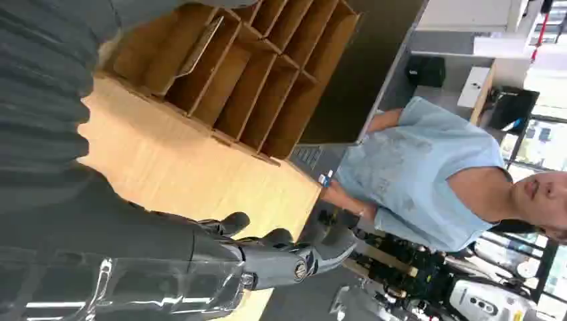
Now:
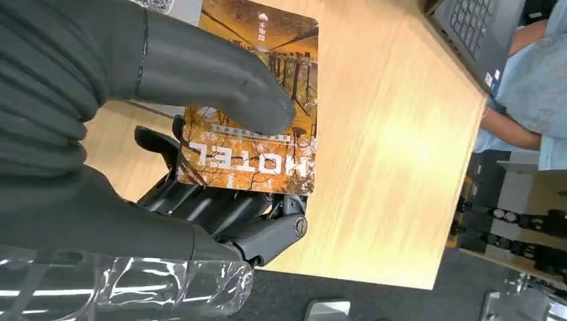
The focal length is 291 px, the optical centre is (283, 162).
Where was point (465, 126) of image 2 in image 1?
[299, 211]
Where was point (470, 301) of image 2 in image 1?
[325, 295]
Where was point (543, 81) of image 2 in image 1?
[378, 161]
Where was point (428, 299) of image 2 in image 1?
[290, 295]
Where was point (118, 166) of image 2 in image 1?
out of view
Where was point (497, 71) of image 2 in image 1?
[330, 171]
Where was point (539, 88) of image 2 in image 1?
[375, 165]
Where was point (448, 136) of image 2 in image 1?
[282, 221]
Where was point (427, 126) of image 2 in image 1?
[264, 218]
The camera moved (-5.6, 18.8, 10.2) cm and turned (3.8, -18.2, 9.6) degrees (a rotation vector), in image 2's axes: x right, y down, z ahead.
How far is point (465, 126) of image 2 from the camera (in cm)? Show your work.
Match in image 1: (299, 211)
Lens distortion: small
Without the rotation = (299, 211) rotated by (-3.8, 18.2, -9.6) degrees = (408, 224)
Shift in y = 224 - 126 = 98 px
Pixels from centre = 224 - 162 = 62 px
Depth = (focal length · move down - pixels from centre · move ahead) / shift = (291 · 18.8 - 62 · 10.2) / 98 = (5470.8 - 632.4) / 98 = 4838.4 / 98 = 49.4 cm
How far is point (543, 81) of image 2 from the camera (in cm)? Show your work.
Match in image 1: (378, 161)
Lens distortion: small
Without the rotation = (378, 161) rotated by (-3.8, 18.2, -9.6) degrees = (496, 155)
Shift in y = 155 - 81 = 74 px
Pixels from centre = 155 - 162 = -7 px
Depth = (focal length · move down - pixels from centre · move ahead) / shift = (291 · 18.8 - (-7) · 10.2) / 74 = (5470.8 - (-71.4)) / 74 = 5542.2 / 74 = 74.9 cm
